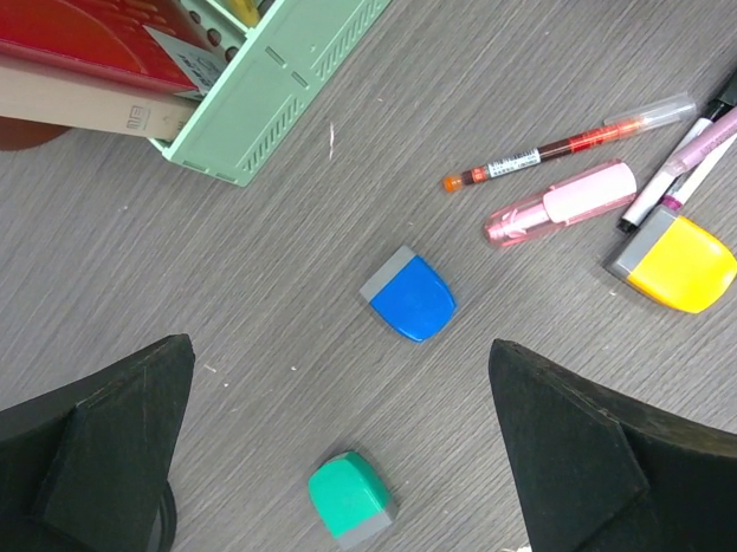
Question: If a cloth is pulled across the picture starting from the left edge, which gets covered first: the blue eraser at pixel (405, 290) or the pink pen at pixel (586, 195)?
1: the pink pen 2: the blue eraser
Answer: 2: the blue eraser

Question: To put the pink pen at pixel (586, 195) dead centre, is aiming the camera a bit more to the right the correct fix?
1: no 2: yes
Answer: 2: yes

